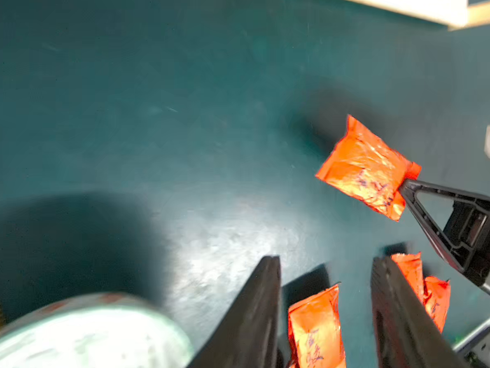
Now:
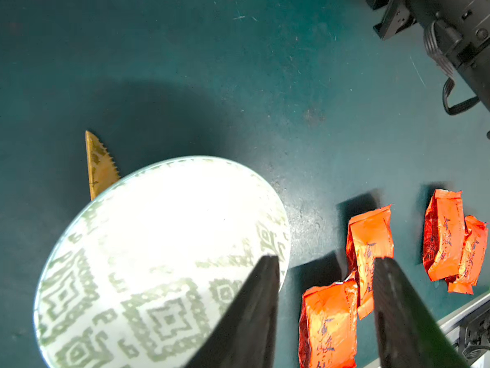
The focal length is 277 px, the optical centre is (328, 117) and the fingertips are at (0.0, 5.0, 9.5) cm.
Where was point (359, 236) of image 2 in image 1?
[300, 323]
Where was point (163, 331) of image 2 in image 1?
out of view
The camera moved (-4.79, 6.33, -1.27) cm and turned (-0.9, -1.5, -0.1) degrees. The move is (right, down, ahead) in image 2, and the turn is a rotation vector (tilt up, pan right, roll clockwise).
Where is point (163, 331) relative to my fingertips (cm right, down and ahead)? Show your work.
Same point in image 1: out of view, so can't triangulate
Estimated depth ~ 16.3 cm
Right of the camera ~ -9.7 cm
Down from the camera ~ 11.9 cm
From the fingertips = (right, down, depth) - fingertips = (-9.7, 11.9, 16.3) - (0.0, 5.0, 9.5) = (-9.7, 6.9, 6.8) cm
Is that point where the fingertips would close? no
